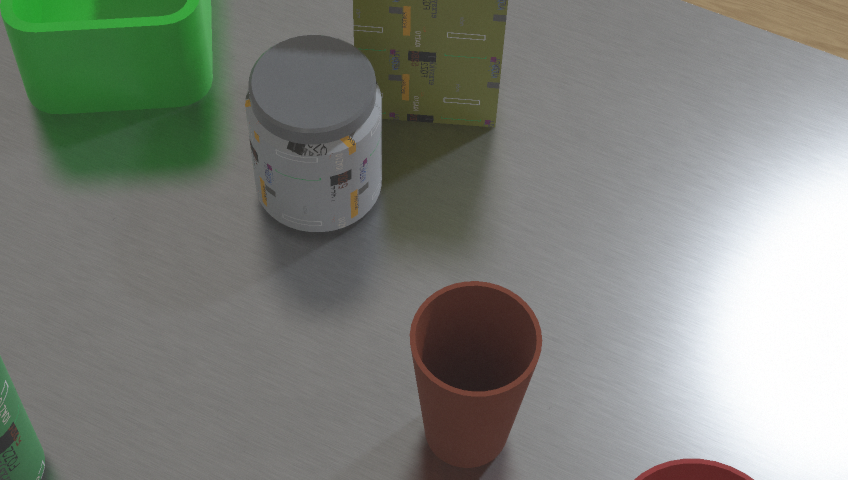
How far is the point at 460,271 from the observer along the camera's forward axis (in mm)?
942

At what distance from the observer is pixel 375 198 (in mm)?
959

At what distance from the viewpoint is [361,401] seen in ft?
2.91

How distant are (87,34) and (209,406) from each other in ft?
0.84

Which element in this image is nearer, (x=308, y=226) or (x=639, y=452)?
(x=639, y=452)

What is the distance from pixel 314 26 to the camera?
3.460 feet

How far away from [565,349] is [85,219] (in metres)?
0.33

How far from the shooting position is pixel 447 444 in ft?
2.75

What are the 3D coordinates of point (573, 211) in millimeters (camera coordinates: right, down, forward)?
(100, -19, 970)

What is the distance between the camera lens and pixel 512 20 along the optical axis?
1.06 meters

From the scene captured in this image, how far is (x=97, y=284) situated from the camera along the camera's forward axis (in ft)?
3.05

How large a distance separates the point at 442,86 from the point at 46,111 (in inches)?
10.83

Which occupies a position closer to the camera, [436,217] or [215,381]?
[215,381]

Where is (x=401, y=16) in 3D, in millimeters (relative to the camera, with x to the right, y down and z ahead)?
(-14, -141, 920)

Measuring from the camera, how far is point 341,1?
1.07m

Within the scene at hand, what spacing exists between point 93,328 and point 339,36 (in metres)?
0.28
